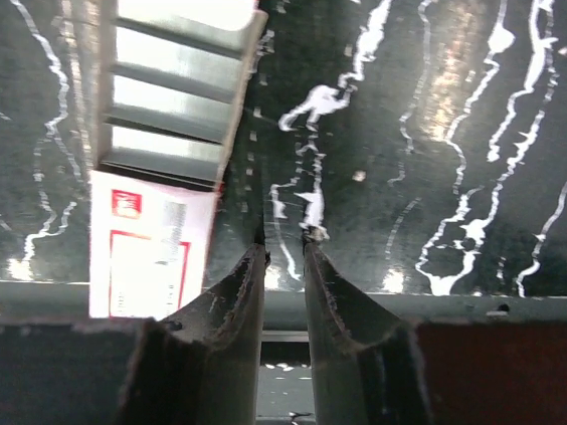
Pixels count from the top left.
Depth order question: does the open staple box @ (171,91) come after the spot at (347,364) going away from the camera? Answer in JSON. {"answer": true}
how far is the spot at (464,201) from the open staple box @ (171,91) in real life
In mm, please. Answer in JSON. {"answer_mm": 110}
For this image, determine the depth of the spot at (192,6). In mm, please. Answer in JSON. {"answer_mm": 104}
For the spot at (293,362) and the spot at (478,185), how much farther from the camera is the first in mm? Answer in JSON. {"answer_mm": 42}
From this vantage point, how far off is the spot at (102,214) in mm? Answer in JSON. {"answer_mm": 129}
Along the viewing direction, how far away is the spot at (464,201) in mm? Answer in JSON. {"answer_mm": 145}
